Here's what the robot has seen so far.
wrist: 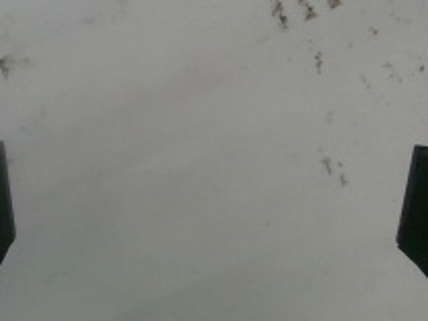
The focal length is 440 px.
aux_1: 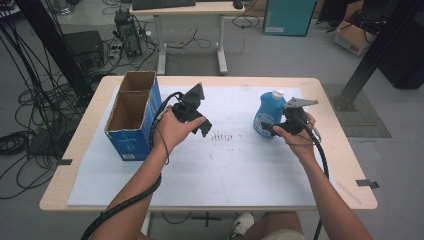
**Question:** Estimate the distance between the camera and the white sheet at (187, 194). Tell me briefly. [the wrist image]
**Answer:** Depth: 7.6 in.

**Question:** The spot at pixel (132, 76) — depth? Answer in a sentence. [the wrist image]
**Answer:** It's roughly 7.2 in from the lens.

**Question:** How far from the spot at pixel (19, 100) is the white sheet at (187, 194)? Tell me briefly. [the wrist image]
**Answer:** About 3.2 in.

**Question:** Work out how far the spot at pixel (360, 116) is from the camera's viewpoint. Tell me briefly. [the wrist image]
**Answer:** Roughly 7.9 in from the viewpoint.

